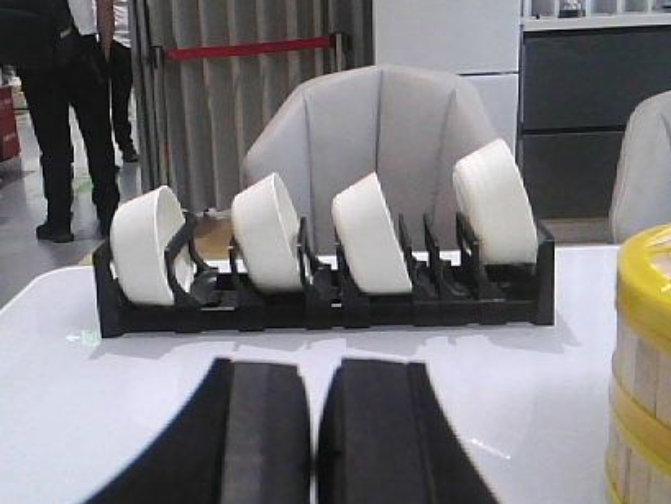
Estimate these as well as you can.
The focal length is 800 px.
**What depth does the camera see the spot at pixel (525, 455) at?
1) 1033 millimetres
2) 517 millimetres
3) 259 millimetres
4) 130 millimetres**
2

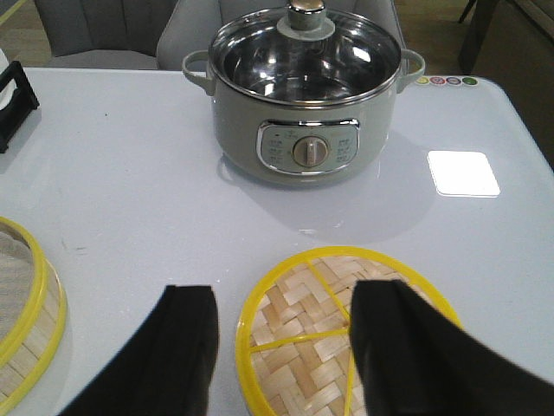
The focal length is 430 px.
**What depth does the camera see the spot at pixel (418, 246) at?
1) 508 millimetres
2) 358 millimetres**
1

